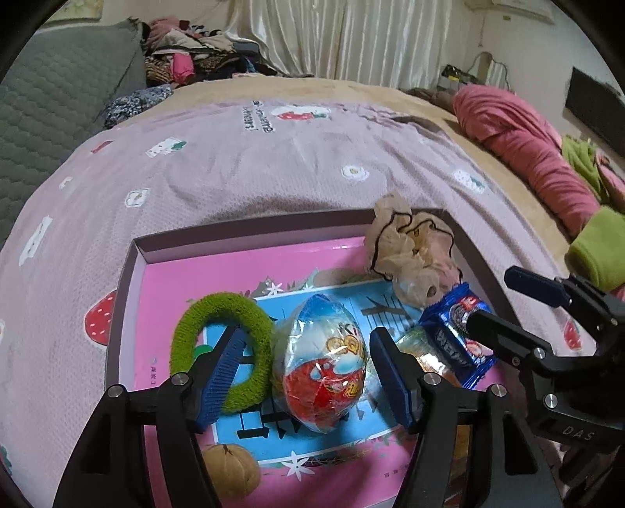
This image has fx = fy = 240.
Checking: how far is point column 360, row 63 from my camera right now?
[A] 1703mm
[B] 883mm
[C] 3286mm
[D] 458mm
A
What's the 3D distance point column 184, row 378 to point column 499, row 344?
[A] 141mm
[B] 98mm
A
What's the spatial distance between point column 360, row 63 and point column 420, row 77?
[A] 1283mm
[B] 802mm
B
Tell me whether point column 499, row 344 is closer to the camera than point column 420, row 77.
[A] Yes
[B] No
A
